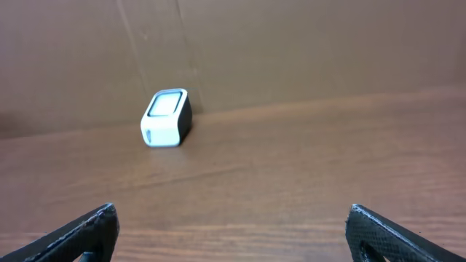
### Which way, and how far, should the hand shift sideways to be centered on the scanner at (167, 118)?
Left by 13.7 centimetres

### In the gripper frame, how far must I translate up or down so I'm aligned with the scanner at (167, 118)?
Down by 11.5 centimetres

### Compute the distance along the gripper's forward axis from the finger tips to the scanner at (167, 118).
39.0 centimetres

